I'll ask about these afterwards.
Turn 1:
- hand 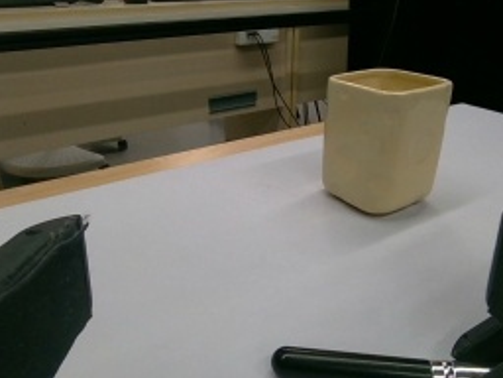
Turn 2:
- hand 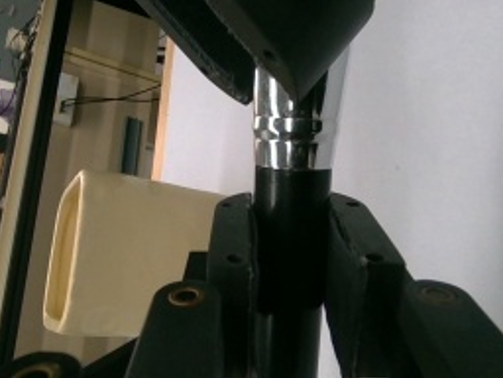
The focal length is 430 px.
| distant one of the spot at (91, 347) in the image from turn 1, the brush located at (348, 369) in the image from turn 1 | The spot at (91, 347) in the image from turn 1 |
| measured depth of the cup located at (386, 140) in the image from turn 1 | 34.2 centimetres |
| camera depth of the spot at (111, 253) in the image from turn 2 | 20.3 centimetres |
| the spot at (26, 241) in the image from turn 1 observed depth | 7.9 centimetres |
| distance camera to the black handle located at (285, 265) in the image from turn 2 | 8.1 centimetres |
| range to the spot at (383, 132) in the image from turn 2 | 19.9 centimetres |
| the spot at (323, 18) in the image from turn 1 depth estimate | 141.3 centimetres |
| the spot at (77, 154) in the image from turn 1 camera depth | 190.2 centimetres |
